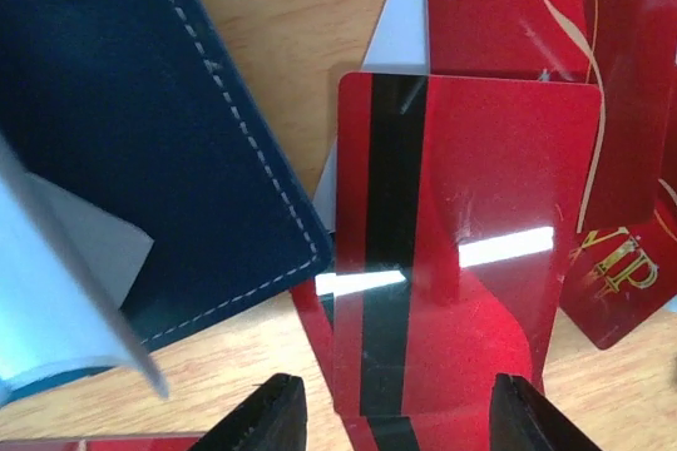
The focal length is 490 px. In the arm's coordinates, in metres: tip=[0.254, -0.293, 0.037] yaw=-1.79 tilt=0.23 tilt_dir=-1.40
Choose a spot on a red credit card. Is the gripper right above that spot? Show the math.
Red credit card: at (628, 269)
Where the gripper would land: (377, 334)
Gap right in the picture ≈ 0.065 m
Gap up in the picture ≈ 0.011 m
Picture right, in the arm's axes = (cos(yaw), sin(yaw)) = (cos(-1.79), sin(-1.79)) = (-0.217, -0.976)
Picture up, in the arm's axes = (-sin(yaw), cos(yaw)) = (0.976, -0.217)
Move = gap right · picture right + gap up · picture up = 0.065 · (-0.217, -0.976) + 0.011 · (0.976, -0.217) = (-0.003, -0.066) m
New position = tip + move = (0.254, -0.293) + (-0.003, -0.066) = (0.251, -0.359) m
Distance to move = √((-0.003)² + (-0.066)²) = 0.066 m
Lined up (within 0.02 m)? 0.066 ≥ 0.02, so no
